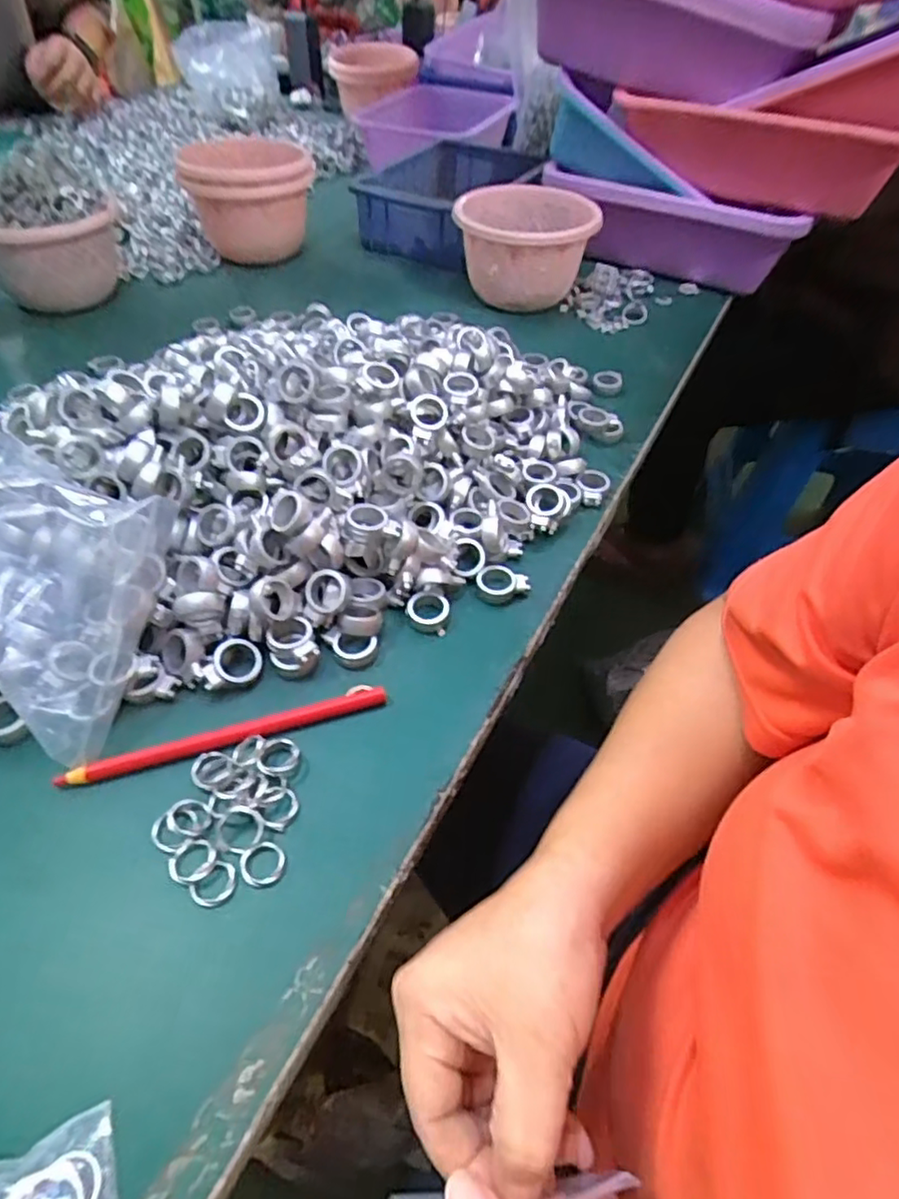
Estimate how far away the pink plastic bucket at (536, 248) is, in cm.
63.7
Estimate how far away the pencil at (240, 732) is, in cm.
33.7
